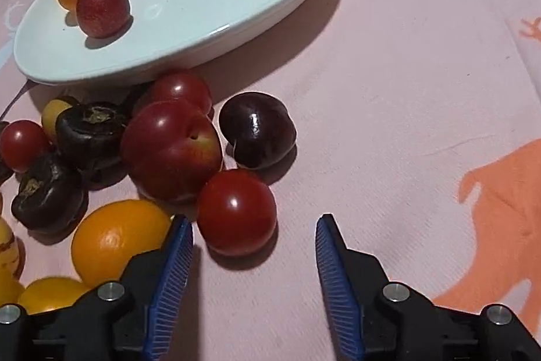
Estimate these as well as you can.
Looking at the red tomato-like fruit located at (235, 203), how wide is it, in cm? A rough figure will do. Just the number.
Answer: 3
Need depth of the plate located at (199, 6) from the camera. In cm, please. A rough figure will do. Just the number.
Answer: 23
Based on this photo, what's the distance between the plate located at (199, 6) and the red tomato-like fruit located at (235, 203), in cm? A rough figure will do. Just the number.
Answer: 16
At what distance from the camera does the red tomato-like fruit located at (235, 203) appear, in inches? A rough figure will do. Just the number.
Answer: 5
